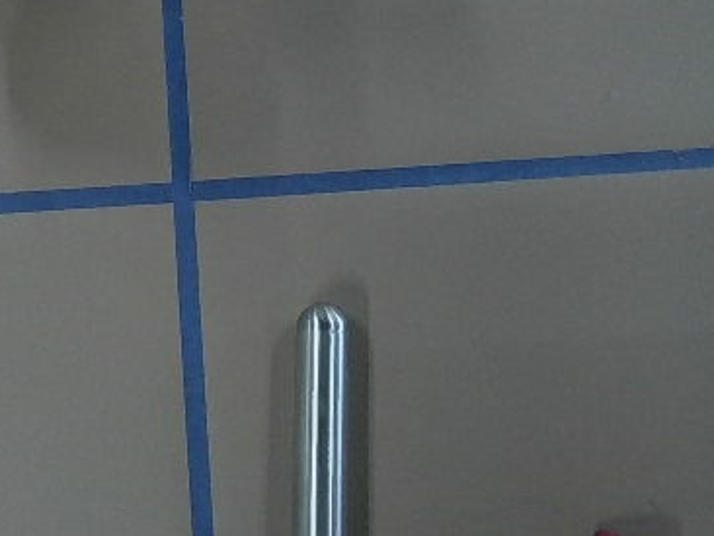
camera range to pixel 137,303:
418 millimetres.
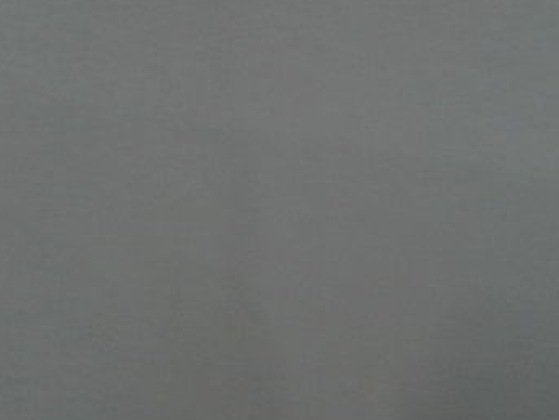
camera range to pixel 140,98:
194 millimetres.
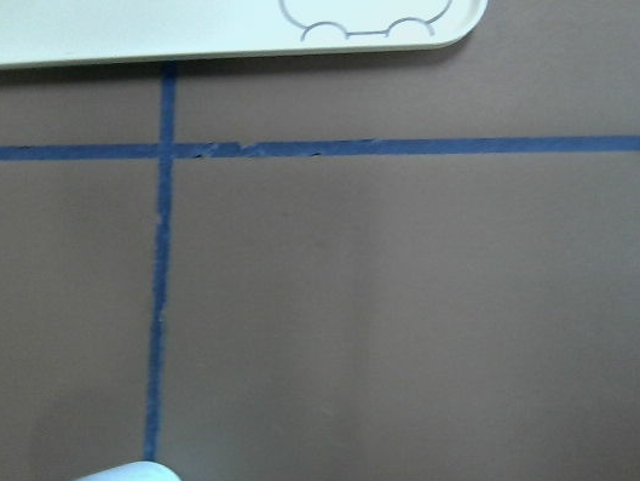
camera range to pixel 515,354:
336 millimetres.
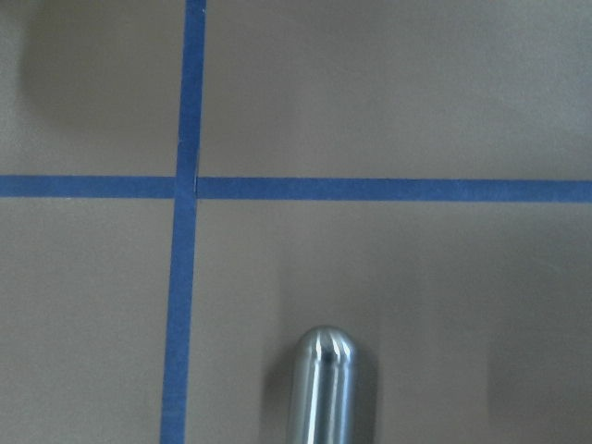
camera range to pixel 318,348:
160 millimetres.
